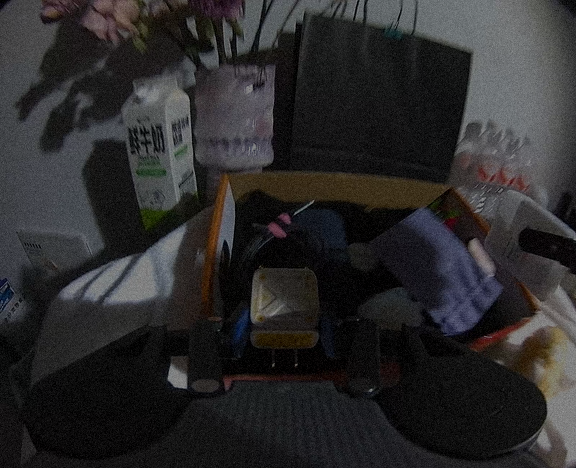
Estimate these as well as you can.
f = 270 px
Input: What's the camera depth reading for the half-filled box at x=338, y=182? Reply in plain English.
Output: Looking through the camera, the half-filled box at x=338, y=182 is about 31.7 cm away.
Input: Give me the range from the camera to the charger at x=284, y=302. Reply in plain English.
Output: From the lens, the charger at x=284, y=302 is about 13.1 cm away.
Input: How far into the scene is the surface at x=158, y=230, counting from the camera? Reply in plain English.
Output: The camera sees the surface at x=158, y=230 at a depth of 37.4 cm.
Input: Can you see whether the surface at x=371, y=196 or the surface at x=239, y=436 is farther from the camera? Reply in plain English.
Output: Given the surface at x=371, y=196 and the surface at x=239, y=436, the farther one from the lens is the surface at x=371, y=196.
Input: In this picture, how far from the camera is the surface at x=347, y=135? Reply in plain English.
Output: The depth at the surface at x=347, y=135 is 34.7 cm.
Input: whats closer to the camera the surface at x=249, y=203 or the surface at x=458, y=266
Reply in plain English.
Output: Of the surface at x=249, y=203 and the surface at x=458, y=266, nearest the camera position is the surface at x=458, y=266.
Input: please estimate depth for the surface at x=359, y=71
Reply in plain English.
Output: Along the camera's viewing axis, the surface at x=359, y=71 is 29.9 cm out.
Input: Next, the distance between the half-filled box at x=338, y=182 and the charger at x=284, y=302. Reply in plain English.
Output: The direct distance between the half-filled box at x=338, y=182 and the charger at x=284, y=302 works out to 22.2 cm.
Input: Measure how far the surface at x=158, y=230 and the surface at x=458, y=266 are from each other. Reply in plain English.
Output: The real-world distance between the surface at x=158, y=230 and the surface at x=458, y=266 is approximately 40.1 cm.
